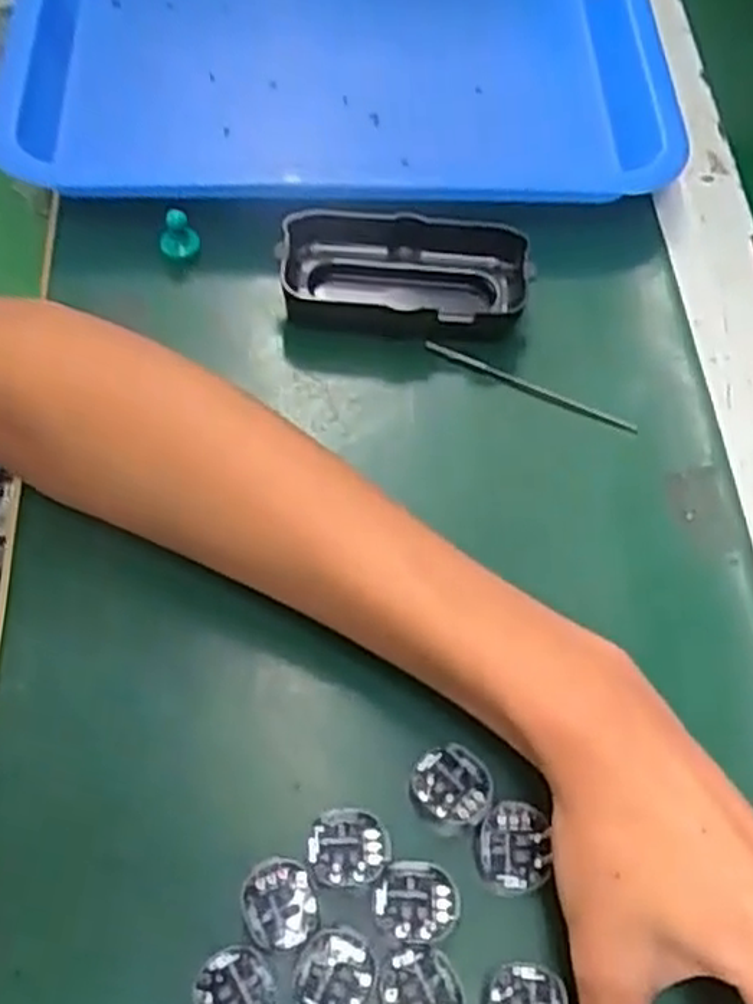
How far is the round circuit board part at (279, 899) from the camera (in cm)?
30.9
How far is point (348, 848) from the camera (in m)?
0.316
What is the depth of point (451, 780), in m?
0.328
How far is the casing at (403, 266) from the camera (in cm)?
43.0
